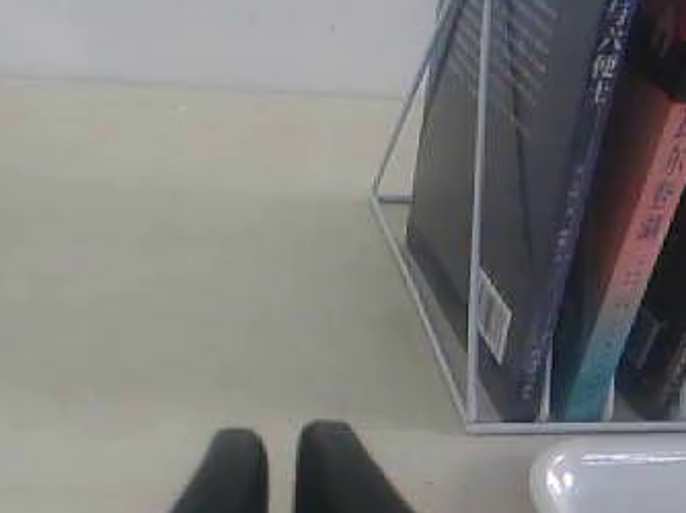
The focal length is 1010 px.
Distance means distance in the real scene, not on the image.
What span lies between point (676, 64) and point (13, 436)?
0.274 meters

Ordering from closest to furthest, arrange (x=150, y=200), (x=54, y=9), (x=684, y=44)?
(x=684, y=44) < (x=150, y=200) < (x=54, y=9)

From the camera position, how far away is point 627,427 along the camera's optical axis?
17.03 inches

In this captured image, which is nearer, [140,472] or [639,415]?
[140,472]

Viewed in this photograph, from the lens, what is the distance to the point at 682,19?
1.142ft

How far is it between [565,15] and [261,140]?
29.7 centimetres

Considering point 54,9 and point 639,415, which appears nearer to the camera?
point 639,415

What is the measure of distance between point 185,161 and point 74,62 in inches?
5.17

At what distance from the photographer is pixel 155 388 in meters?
0.413

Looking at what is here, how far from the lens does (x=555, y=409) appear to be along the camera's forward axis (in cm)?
43.3

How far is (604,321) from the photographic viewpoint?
410 mm

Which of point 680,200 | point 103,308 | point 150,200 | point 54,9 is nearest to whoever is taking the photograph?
point 680,200

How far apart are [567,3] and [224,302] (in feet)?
0.679

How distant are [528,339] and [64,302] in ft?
0.676

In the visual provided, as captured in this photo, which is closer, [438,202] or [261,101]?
[438,202]

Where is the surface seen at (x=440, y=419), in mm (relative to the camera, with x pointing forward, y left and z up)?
(424, -41, -68)

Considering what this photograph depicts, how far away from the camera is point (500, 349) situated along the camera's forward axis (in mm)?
429

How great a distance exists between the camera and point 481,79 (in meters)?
0.424

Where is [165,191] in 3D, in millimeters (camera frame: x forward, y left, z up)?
(553, 98, 36)

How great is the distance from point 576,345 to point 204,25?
1.166 ft

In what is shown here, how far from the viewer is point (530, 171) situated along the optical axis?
39.1 cm

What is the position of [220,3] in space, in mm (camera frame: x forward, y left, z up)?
(652, 79, 163)

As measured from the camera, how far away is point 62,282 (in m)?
0.467
